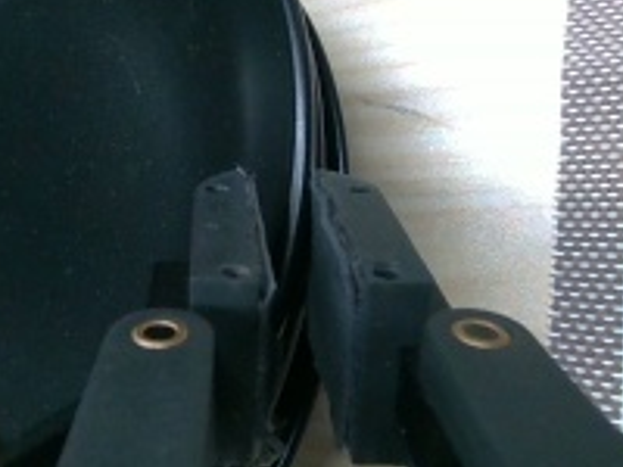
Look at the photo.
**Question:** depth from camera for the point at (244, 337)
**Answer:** About 7.7 cm.

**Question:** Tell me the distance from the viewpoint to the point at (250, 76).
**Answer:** Looks like 14.5 cm.

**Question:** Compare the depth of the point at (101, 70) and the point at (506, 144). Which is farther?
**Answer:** It's the point at (101, 70).

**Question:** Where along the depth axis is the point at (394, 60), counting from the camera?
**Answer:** The depth is 16.5 cm.

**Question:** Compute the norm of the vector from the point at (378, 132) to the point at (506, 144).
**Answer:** approx 3.0 cm

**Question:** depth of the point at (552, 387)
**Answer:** I'd say 6.5 cm.

